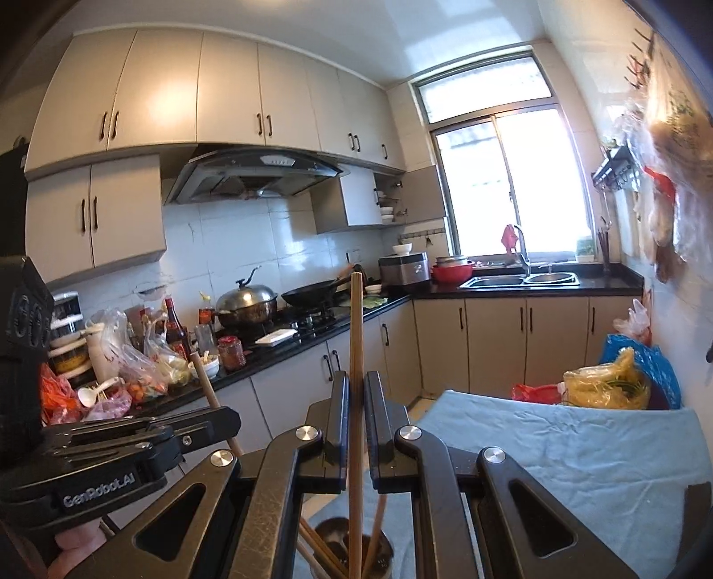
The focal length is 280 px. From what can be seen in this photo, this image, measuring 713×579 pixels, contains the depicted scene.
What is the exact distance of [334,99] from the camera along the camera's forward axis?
4.668 ft

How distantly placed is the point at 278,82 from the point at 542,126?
1793 millimetres

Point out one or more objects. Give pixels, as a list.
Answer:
- dark phone [695,525]
- blue cloth [579,450]

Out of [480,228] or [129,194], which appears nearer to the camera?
[129,194]

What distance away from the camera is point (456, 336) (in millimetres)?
1578

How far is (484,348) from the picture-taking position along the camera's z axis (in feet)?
4.836

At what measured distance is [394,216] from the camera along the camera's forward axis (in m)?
2.217

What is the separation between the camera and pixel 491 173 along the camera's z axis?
171.2 centimetres

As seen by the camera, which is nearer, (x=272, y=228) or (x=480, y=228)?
(x=272, y=228)

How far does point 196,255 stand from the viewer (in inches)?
48.74

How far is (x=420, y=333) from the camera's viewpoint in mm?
1758

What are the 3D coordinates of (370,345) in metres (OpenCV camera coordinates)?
(0.101, 0.200, 1.419)

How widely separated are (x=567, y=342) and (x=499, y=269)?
0.792 meters

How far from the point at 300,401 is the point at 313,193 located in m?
1.359

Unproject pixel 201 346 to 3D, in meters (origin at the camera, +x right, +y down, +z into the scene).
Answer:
(-0.616, 0.158, 0.994)

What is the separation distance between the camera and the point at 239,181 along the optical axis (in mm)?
1135

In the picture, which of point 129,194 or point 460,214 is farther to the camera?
point 460,214

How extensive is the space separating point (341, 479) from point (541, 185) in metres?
2.143
